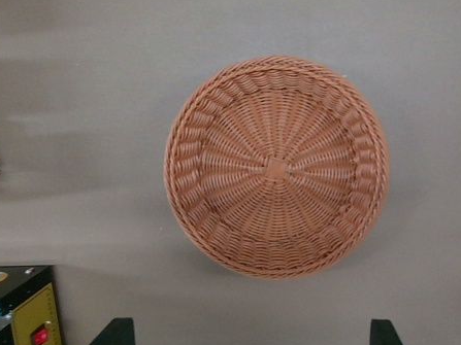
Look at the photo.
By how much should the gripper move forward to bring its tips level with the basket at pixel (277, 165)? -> 41.3 centimetres
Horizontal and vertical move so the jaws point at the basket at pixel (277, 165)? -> right 0.4 centimetres, up 2.9 centimetres
